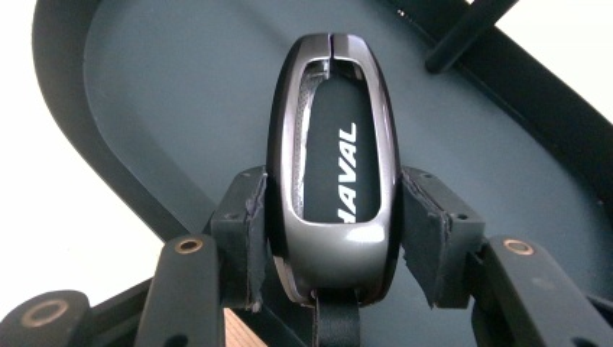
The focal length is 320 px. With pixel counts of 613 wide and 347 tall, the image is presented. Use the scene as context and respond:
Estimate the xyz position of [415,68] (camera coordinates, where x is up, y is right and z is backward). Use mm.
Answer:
(53, 55, -158)

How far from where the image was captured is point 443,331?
5.50 inches

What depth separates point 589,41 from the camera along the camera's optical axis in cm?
16.6

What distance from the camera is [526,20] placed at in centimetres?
16.7

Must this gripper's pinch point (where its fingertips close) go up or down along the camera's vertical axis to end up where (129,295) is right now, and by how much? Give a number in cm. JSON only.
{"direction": "down", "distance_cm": 1.8}

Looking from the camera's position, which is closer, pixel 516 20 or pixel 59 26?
pixel 59 26

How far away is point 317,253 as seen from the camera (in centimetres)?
8.5

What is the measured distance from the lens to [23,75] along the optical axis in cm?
15.1

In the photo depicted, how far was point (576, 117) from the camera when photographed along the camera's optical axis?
0.13 m

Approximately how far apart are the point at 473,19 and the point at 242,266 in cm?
12.0

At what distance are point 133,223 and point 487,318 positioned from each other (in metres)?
0.14

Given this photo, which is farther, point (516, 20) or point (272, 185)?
point (516, 20)

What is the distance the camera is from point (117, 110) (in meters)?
0.15

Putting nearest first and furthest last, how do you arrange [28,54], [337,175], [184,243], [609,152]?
[184,243]
[337,175]
[609,152]
[28,54]

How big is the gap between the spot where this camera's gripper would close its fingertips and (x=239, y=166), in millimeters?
55

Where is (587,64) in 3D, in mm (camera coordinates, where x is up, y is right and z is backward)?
(57, 148, -164)

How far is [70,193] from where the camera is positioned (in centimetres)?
14.3

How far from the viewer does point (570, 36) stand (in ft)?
0.55

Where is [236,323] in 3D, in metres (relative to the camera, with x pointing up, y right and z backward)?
(-0.066, -0.031, -0.137)

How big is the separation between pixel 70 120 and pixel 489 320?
0.525 ft

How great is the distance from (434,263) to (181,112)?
5.10 inches

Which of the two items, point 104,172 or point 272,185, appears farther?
point 104,172

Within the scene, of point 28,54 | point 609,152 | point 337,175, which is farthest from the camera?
point 28,54

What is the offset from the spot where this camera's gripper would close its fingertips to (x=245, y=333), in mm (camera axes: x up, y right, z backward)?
(-64, -36, -25)

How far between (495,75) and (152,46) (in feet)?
0.55

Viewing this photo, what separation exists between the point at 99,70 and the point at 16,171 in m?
0.06

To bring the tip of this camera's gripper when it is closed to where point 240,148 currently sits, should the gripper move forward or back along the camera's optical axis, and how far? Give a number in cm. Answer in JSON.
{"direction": "forward", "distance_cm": 3.7}
